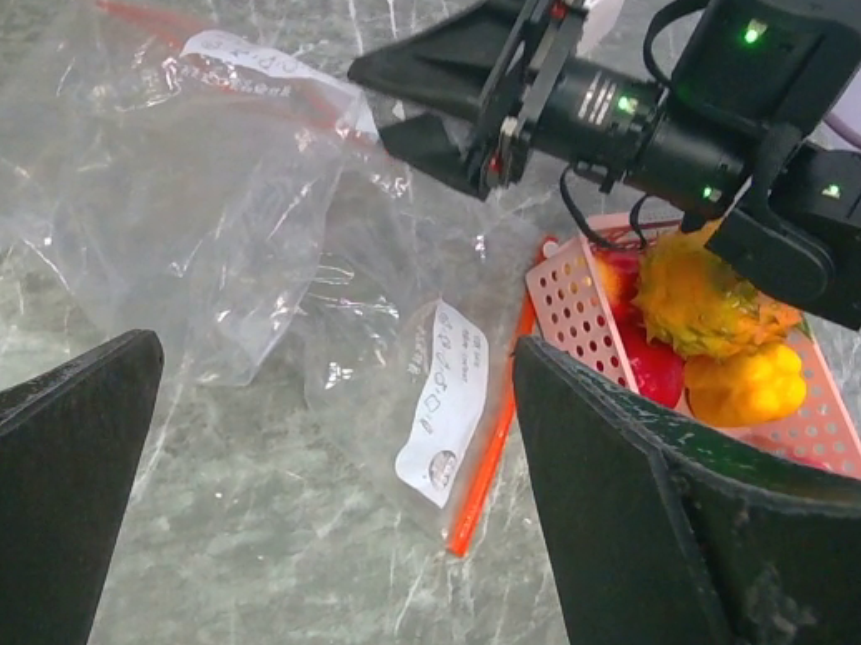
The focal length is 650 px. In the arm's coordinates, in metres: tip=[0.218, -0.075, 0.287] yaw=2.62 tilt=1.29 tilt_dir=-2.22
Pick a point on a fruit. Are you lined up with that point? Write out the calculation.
Fruit: pixel (700, 306)
Where the gripper would land if lowered straight down: (183, 467)
Error right in the picture ≈ 0.292 m
Error up in the picture ≈ 0.098 m
Picture right, in the arm's axes = (cos(yaw), sin(yaw)) = (cos(2.62), sin(2.62)) = (-0.867, 0.498)
Picture up, in the arm's axes = (-sin(yaw), cos(yaw)) = (-0.498, -0.867)
Move = error right × picture right + error up × picture up = 0.292 × (-0.867, 0.498) + 0.098 × (-0.498, -0.867) = (-0.302, 0.060) m
Goal = tip + move = (0.218, -0.075) + (-0.302, 0.060) = (-0.084, -0.015) m
Distance to move = √((-0.302)² + 0.060²) = 0.308 m
Lined up (within 0.02 m)? 0.308 ≥ 0.02, so no
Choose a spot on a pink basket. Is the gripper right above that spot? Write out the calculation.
Pink basket: pixel (574, 315)
Where the gripper would land if lowered straight down: (183, 467)
Error right in the picture ≈ 0.263 m
Error up in the picture ≈ 0.115 m
Picture right, in the arm's axes = (cos(yaw), sin(yaw)) = (cos(2.62), sin(2.62)) = (-0.867, 0.498)
Picture up, in the arm's axes = (-sin(yaw), cos(yaw)) = (-0.498, -0.867)
Move = error right × picture right + error up × picture up = 0.263 × (-0.867, 0.498) + 0.115 × (-0.498, -0.867) = (-0.285, 0.031) m
Goal = tip + move = (0.218, -0.075) + (-0.285, 0.031) = (-0.067, -0.044) m
Distance to move = √((-0.285)² + 0.031²) = 0.287 m
Lined up (within 0.02 m)? 0.287 ≥ 0.02, so no
